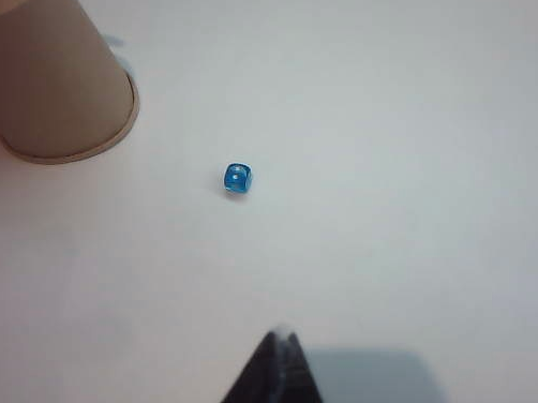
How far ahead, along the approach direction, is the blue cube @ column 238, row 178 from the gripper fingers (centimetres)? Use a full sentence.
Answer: The forward offset of the blue cube @ column 238, row 178 from the gripper's fingertips along the gripper's pointing direction is 14.0 cm.
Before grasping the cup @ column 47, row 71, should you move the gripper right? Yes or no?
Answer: no
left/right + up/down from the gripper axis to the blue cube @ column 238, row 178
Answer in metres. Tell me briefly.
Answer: Go 0.039 m to the left and 0.063 m down.
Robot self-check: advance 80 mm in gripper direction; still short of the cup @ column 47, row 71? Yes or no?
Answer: yes
